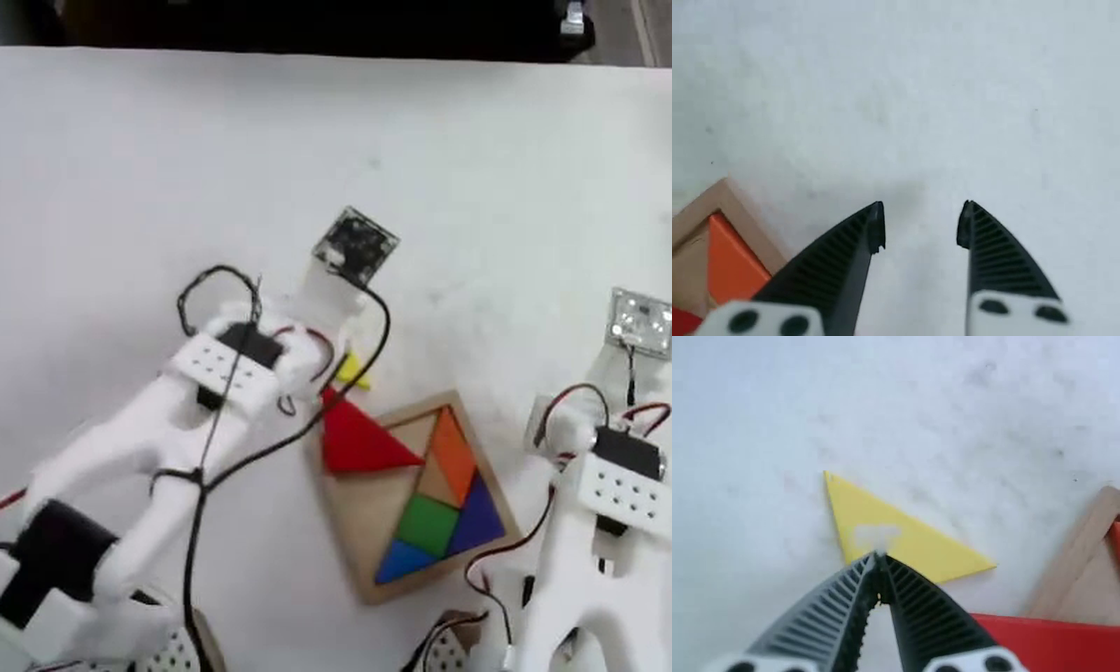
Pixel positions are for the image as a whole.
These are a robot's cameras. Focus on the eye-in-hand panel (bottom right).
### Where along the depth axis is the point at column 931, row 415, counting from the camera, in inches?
6.5 in

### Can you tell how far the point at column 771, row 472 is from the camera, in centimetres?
17.0 cm

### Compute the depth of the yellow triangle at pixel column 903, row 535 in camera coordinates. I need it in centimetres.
15.7 cm

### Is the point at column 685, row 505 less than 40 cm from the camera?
yes

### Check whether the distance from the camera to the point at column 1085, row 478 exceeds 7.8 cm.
yes

